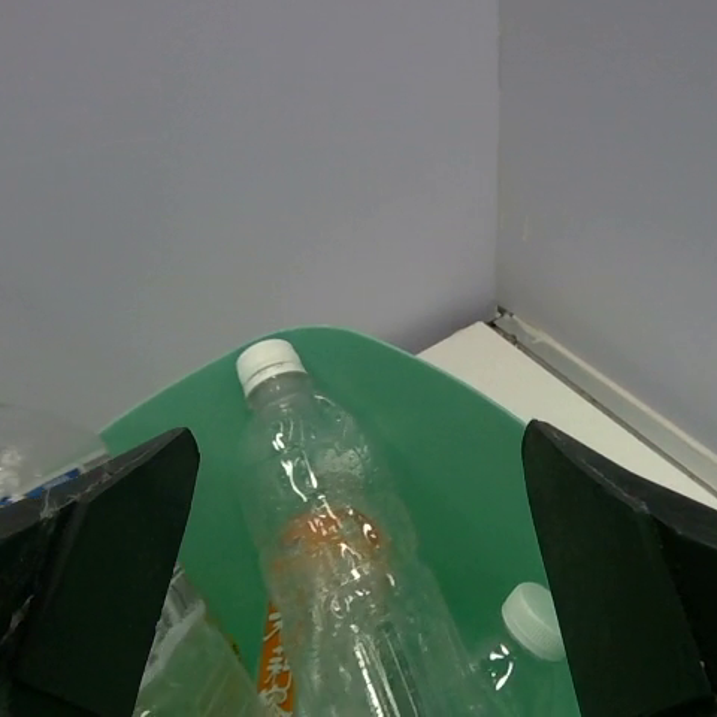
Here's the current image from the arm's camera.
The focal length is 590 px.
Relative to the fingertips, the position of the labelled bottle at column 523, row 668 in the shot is lower.
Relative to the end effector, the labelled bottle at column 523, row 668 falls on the right.
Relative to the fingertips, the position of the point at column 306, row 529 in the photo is lower.
